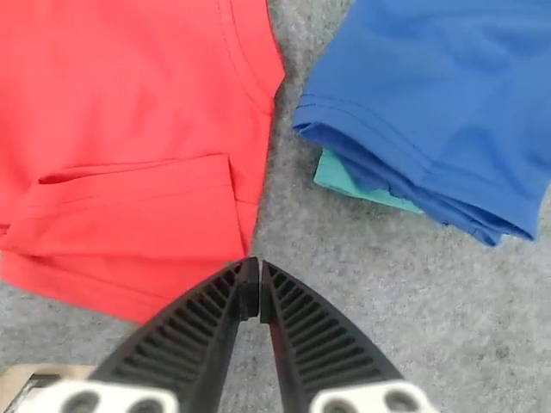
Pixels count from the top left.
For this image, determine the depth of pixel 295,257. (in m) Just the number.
0.247
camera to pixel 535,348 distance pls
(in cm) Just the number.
30.2
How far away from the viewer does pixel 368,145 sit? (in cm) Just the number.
20.0
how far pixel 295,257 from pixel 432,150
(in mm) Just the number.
103
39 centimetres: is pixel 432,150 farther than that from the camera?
No.
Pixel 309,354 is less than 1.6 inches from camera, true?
No.
